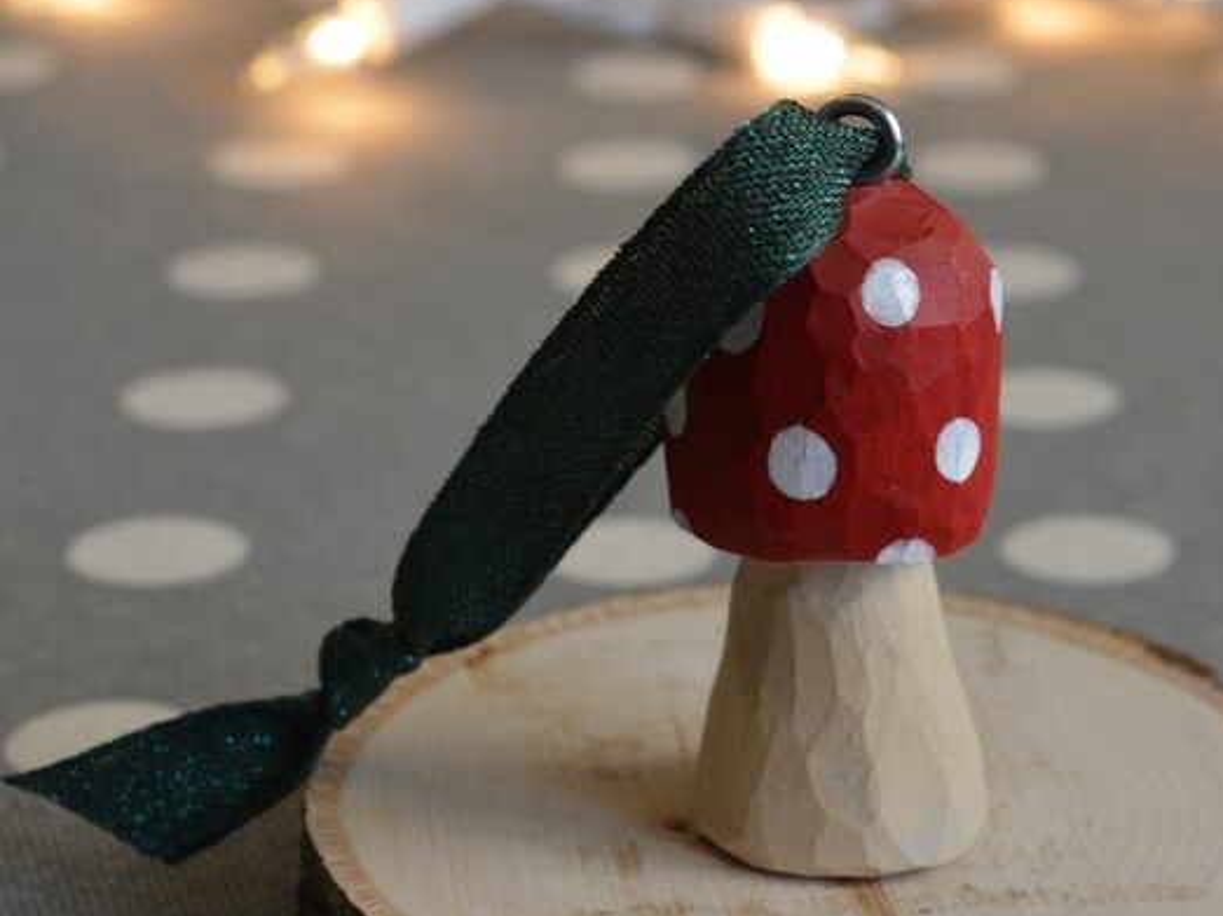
How wide does the wooden mushroom ornament measure? (in mm)
Answer: Approximately 22 mm.
Looking at the picture, what's the actual width of the mushroom stem located at 839,725? (in mm)
Answer: Maybe 25 mm.
Would you mind estimating how wide the red mushroom cap is? (in mm)
Answer: The red mushroom cap: about 23 mm.
Need the wooden mushroom ornament's length. (in mm)
Answer: About 59 mm.
how far away is the wooden mushroom ornament from the camera in this shot
(in mm)
Answer: I'd say 307 mm.
What's the spatial distance between the red mushroom cap located at 853,399 and the mushroom stem located at 839,725? (in mm)
Answer: The distance is about 29 mm.
